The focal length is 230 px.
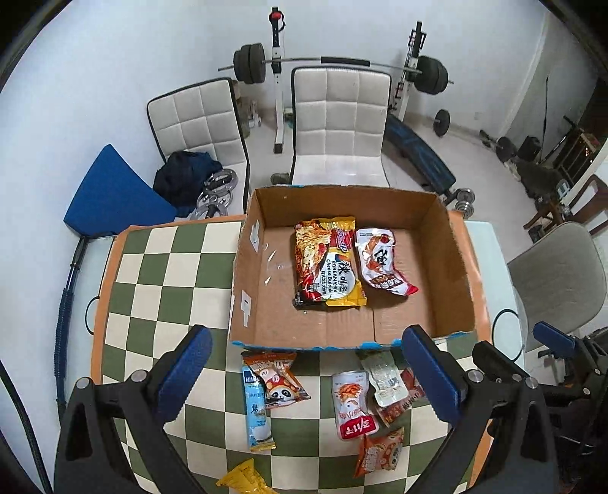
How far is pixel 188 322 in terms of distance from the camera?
38.5cm

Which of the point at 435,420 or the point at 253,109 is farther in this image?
the point at 253,109

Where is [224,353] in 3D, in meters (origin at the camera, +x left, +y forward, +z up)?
(0.139, 0.363, -0.167)

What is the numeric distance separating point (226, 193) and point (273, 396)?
815mm

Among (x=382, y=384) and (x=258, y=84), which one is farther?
(x=258, y=84)

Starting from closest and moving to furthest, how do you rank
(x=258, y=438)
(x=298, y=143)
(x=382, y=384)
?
1. (x=258, y=438)
2. (x=382, y=384)
3. (x=298, y=143)

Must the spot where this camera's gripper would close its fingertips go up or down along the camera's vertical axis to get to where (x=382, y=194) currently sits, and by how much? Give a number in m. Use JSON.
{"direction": "up", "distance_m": 0.144}

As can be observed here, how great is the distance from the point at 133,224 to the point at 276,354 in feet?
2.253

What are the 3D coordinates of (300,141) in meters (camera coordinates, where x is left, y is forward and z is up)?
(0.022, 0.942, 0.512)

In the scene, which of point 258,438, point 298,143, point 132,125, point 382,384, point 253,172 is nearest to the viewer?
point 258,438

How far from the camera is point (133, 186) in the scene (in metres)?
0.625

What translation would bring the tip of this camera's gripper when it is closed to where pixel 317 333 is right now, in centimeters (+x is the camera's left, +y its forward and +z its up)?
(-2.1, 23.8, -9.0)

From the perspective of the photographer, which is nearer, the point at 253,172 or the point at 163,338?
the point at 163,338

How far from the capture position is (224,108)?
766 millimetres

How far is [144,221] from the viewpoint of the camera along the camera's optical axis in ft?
2.252

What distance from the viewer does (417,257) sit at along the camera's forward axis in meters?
0.429

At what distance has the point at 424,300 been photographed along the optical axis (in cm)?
38.7

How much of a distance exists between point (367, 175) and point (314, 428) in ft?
3.083

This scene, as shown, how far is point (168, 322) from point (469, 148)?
2690 millimetres

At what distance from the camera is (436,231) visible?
0.382 metres

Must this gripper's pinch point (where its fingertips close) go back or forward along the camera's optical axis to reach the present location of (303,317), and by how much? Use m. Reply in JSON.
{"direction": "forward", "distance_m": 0.252}

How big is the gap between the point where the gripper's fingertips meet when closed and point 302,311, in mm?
262

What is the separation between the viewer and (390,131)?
1.477 metres

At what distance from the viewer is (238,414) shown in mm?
315

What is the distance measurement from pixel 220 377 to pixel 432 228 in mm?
469

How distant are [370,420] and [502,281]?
17.19 inches

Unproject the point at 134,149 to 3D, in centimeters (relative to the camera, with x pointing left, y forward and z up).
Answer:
(68.9, 67.7, 43.6)
